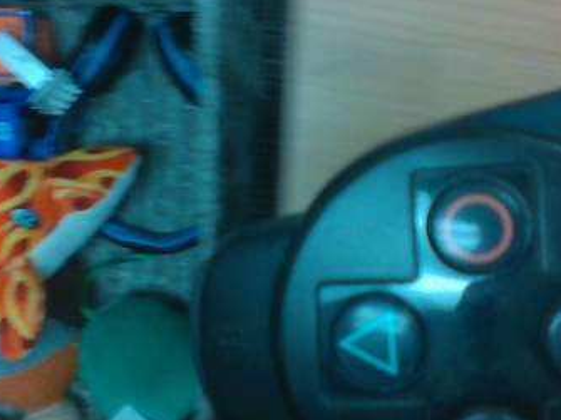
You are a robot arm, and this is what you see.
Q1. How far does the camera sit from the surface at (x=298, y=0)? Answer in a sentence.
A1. The z-distance from the camera to the surface at (x=298, y=0) is 26.0 cm.

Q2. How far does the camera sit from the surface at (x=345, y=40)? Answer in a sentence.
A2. The z-distance from the camera to the surface at (x=345, y=40) is 26.0 cm.

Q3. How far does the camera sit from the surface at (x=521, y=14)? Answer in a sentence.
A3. The z-distance from the camera to the surface at (x=521, y=14) is 25.4 cm.

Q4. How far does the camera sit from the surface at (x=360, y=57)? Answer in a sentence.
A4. The z-distance from the camera to the surface at (x=360, y=57) is 26.0 cm.

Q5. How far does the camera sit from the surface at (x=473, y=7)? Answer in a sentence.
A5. The z-distance from the camera to the surface at (x=473, y=7) is 25.5 cm.

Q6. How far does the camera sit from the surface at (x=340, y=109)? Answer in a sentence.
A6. The z-distance from the camera to the surface at (x=340, y=109) is 26.2 cm.

